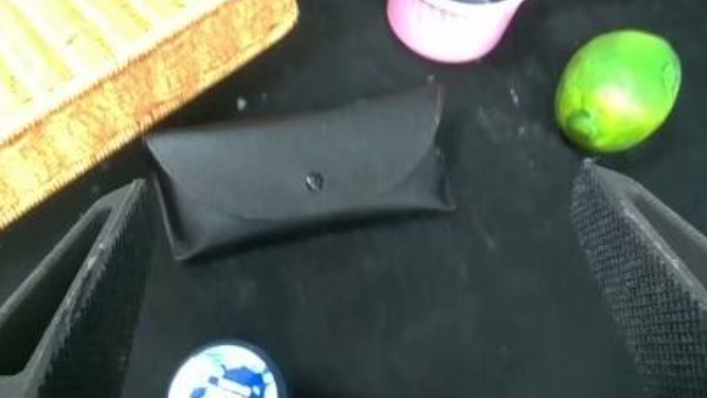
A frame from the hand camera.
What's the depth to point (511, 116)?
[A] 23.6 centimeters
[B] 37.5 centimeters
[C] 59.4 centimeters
[B]

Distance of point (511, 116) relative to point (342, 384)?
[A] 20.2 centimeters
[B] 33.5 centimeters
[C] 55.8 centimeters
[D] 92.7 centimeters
[A]

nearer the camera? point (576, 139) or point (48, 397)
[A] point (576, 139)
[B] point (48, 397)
[B]

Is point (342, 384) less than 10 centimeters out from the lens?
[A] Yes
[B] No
[B]

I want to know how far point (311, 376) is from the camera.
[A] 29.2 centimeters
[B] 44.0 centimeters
[A]

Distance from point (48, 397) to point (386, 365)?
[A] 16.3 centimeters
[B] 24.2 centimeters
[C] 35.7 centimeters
[B]

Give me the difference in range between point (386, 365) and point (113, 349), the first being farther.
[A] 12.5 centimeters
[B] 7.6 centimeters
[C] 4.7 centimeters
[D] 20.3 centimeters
[D]

